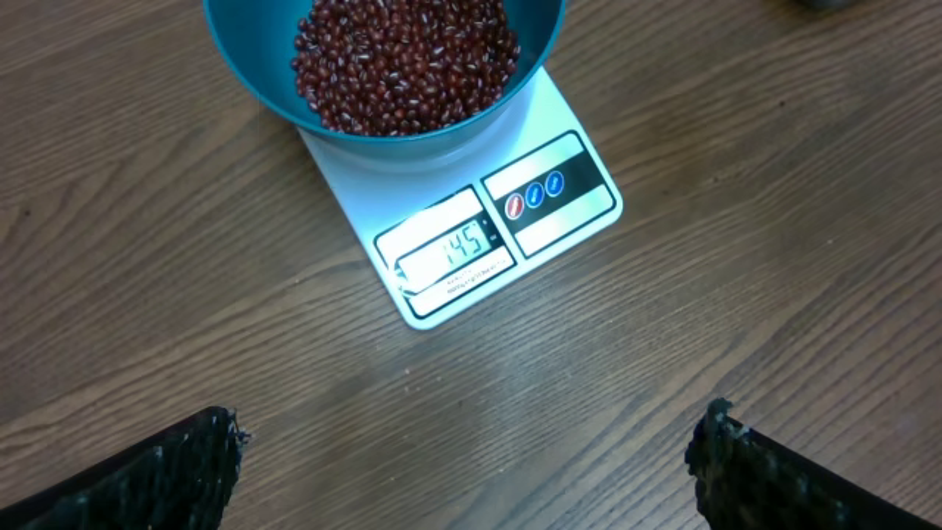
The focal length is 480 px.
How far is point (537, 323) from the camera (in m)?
0.298
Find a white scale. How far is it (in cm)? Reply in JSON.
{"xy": [465, 214], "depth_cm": 28.8}
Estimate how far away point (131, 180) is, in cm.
30.4
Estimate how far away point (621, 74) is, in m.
0.329
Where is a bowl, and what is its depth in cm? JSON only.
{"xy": [253, 24], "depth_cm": 24.6}
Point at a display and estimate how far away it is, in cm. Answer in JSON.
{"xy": [457, 249], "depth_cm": 28.6}
